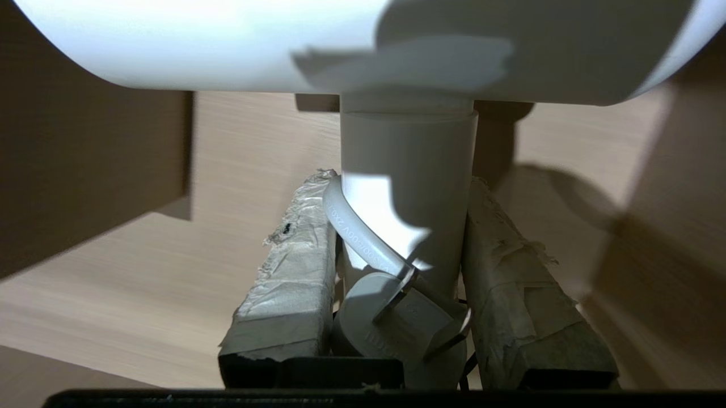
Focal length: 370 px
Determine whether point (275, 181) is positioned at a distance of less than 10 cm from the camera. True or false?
false
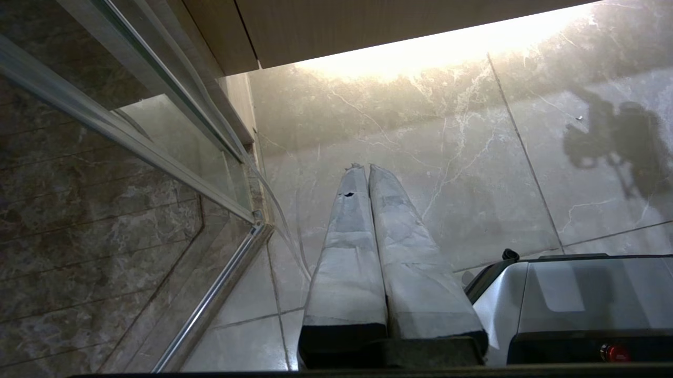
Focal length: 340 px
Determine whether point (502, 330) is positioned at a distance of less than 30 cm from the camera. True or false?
false
